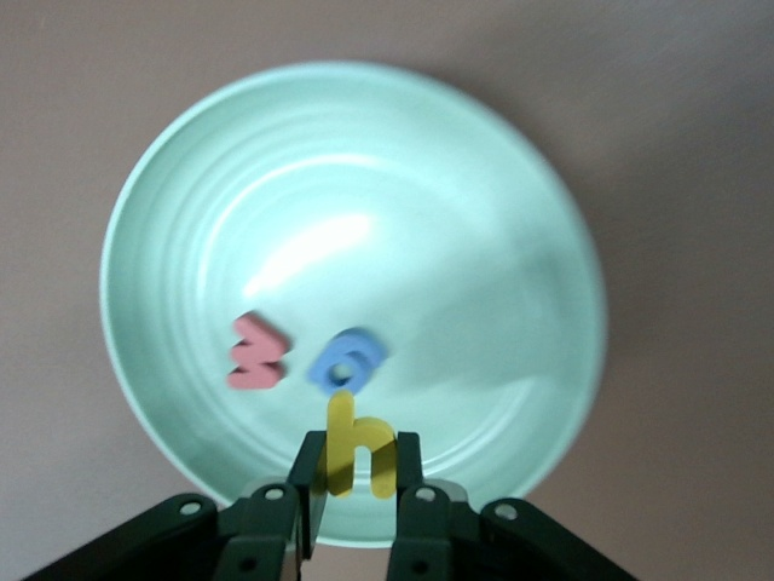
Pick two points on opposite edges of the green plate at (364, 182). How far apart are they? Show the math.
Physical size ≈ 19.4 cm
Edge pixels: (101, 279), (602, 289)
Apparent size = √((602 - 101)² + (289 - 279)²) = 501 px
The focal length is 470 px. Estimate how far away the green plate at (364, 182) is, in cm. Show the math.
Distance from the camera = focal length · physical size / apparent size = 470 · 19.4 / 501 = 18.2 cm
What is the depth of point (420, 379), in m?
0.207
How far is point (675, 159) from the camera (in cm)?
17.4
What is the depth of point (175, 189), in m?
0.189
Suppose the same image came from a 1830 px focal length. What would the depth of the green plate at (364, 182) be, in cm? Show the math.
Distance from the camera = focal length · physical size / apparent size = 1830 · 19.4 / 501 = 70.9 cm
